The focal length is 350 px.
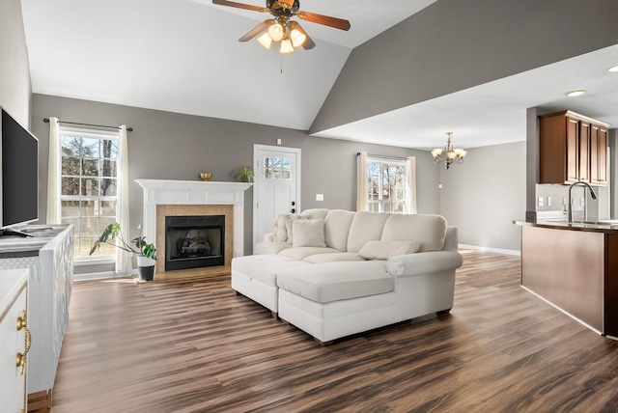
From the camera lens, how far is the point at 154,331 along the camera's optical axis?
303 centimetres

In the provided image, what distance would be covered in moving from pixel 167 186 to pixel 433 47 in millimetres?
4207

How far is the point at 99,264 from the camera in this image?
16.9ft

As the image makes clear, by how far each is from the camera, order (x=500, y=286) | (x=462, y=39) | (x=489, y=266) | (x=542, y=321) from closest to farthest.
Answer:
(x=542, y=321) → (x=462, y=39) → (x=500, y=286) → (x=489, y=266)

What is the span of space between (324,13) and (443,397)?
4.30 m

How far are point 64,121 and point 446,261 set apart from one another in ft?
17.4

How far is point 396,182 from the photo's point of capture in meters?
8.53

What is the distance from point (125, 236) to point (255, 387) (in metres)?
4.00

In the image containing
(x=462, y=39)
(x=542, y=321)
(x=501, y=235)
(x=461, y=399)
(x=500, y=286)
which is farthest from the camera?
(x=501, y=235)

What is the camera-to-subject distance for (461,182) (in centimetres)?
863

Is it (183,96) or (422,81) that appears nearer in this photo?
(422,81)

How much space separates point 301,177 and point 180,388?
17.1 ft

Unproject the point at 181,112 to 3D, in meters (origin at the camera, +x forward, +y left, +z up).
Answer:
(5.68, 2.09, 1.54)

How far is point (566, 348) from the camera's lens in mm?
2732

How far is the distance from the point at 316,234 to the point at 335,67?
2.92 m

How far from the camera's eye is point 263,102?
6000 millimetres

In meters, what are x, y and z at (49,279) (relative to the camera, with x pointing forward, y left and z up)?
(1.87, 1.40, -0.39)

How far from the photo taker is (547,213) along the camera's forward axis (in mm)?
4934

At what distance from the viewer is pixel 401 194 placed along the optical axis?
862 cm

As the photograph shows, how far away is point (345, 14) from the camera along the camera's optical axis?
4.43 metres

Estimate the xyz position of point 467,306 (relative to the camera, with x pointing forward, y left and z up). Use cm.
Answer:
(384, -176, -110)

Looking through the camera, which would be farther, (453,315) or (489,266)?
(489,266)

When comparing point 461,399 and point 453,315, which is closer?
point 461,399
